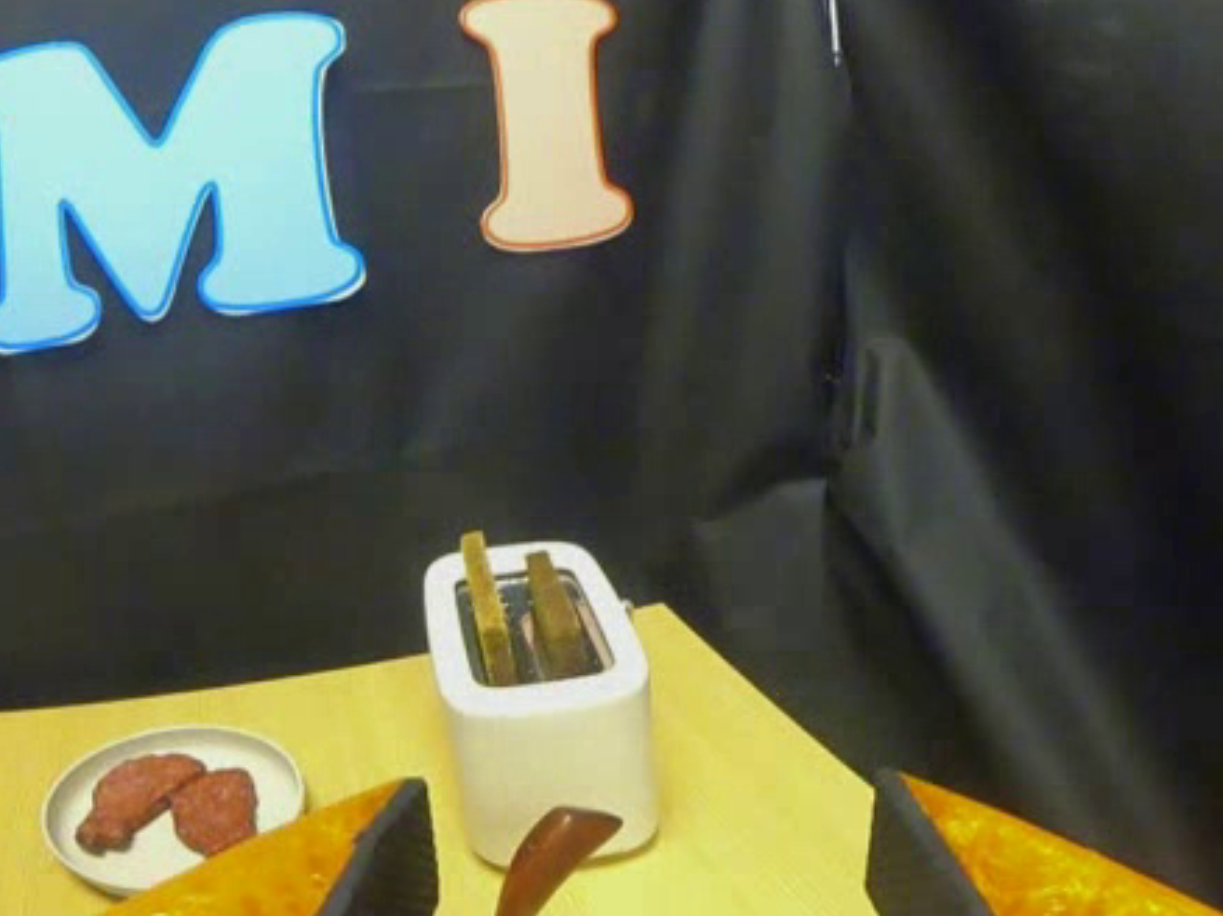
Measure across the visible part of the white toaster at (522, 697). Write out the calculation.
Physical size ≈ 11.6 cm
Edge pixels: (445, 707), (648, 683)
Apparent size = √((648 − 445)² + (707 − 683)²) = 204 px
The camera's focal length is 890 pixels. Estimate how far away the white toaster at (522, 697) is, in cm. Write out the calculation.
Depth = focal length × physical size / apparent size = 890 × 11.6 / 204 = 50.6 cm
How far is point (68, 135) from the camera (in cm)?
62.4
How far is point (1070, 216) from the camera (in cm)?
81.3
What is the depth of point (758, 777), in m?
0.595
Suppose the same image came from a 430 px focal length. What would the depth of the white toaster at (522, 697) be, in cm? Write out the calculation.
Depth = focal length × physical size / apparent size = 430 × 11.6 / 204 = 24.5 cm
